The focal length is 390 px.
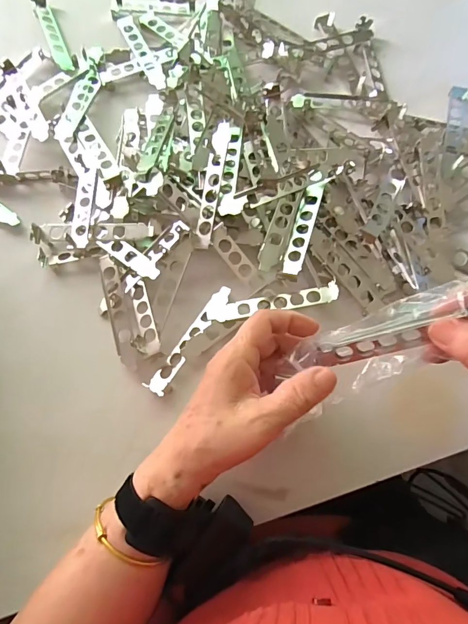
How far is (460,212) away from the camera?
1.332ft

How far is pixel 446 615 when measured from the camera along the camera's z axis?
0.202 metres

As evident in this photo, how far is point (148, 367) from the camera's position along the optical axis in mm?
352

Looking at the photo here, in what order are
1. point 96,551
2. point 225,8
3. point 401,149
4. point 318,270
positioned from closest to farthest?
point 96,551 < point 318,270 < point 401,149 < point 225,8

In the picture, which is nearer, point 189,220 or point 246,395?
point 246,395

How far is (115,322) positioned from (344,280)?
0.222 metres

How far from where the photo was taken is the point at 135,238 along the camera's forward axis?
38.0 centimetres

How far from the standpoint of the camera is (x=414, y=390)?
34.8 centimetres

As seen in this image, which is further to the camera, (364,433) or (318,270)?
(318,270)

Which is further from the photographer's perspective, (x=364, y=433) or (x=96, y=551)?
(x=364, y=433)

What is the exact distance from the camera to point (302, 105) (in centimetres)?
44.8

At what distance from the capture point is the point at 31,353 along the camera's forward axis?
377 millimetres

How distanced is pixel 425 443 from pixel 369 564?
12.6 centimetres

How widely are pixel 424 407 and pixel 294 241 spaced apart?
19.1 centimetres

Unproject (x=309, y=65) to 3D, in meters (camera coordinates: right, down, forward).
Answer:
(0.085, -0.277, 0.465)

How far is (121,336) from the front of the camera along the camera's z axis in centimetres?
35.4

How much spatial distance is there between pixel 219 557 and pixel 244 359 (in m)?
0.153

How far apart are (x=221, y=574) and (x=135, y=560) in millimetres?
69

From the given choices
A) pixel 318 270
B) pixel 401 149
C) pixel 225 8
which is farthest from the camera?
pixel 225 8

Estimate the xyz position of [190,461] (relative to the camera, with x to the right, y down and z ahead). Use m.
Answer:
(-0.030, 0.101, 0.252)

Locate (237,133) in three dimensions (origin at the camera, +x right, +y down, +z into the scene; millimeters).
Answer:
(3, -179, 409)

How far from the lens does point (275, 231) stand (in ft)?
1.198

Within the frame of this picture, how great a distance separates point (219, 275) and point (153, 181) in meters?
0.106
